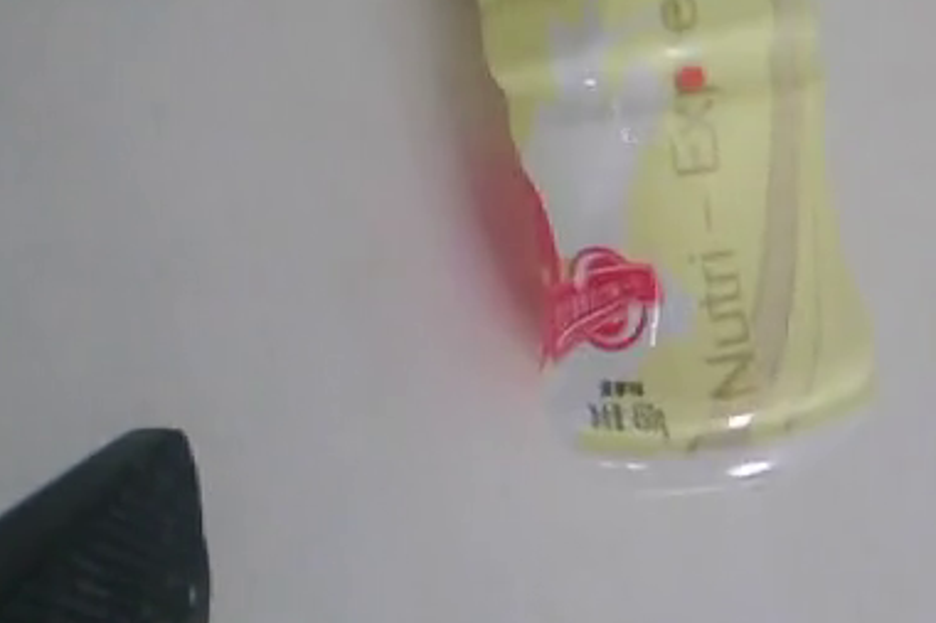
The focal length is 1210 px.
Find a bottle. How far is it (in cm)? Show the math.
Location: (644, 72)
Endpoints: (485, 56), (806, 7)
Apparent size = √((806 − 485)² + (56 − 7)²) = 325 px
Real size ≈ 5.8 cm
Depth = focal length × real size / apparent size = 1210 × 5.8 / 325 = 21.6 cm
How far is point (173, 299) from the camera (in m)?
0.237
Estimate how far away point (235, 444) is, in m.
0.242
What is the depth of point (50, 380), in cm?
23.0
